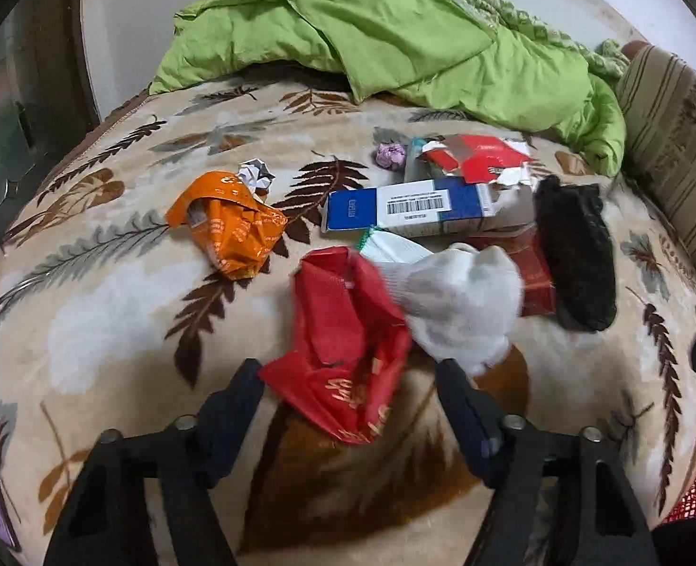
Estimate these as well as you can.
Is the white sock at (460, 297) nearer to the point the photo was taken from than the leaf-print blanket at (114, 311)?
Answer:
yes
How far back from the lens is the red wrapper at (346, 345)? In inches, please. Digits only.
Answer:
4.7
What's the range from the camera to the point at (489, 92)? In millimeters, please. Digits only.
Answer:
422
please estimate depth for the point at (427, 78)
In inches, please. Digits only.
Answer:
16.1
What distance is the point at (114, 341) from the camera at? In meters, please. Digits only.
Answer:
0.130
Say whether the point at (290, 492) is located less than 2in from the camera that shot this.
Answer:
no
